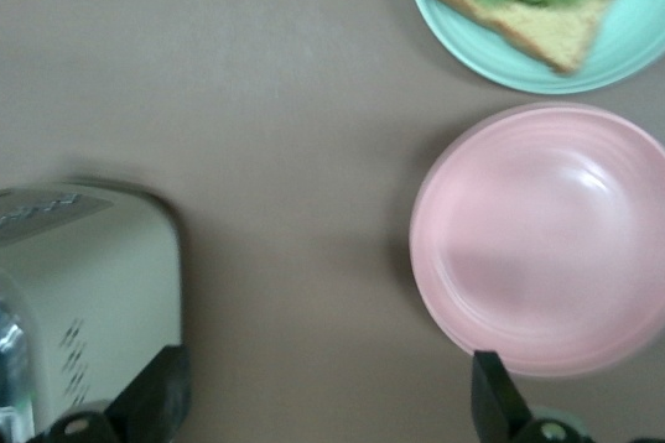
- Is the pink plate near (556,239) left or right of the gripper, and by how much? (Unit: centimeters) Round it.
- Right: 16 cm.
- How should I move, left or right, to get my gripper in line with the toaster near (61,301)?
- Left.
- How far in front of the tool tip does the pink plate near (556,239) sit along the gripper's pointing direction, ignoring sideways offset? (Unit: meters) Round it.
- ~0.20 m.
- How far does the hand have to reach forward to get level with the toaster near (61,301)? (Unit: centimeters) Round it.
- ~8 cm.
